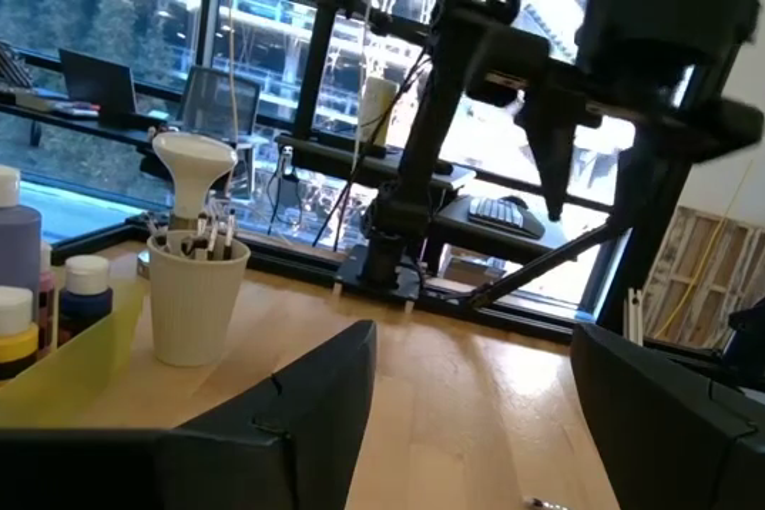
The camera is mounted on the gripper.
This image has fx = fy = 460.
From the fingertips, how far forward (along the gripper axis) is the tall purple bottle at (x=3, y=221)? 7.2in
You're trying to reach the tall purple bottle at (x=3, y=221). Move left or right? Left
